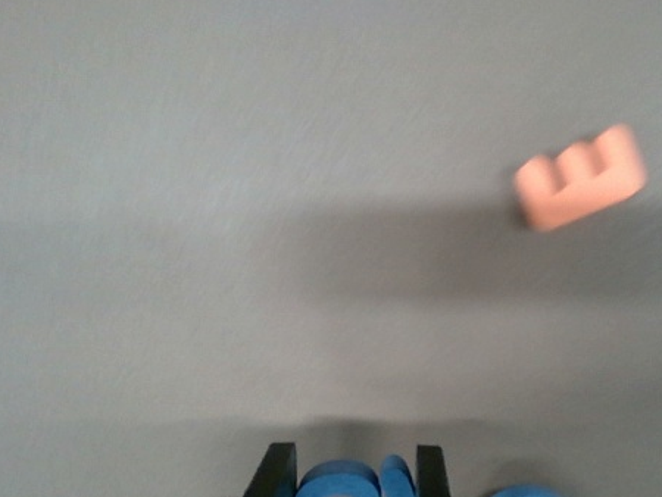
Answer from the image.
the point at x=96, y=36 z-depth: 0.185 metres
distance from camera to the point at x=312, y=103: 0.176 metres
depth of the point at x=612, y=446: 0.168 metres
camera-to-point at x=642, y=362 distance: 0.165 metres
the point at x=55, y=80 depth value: 0.188 metres
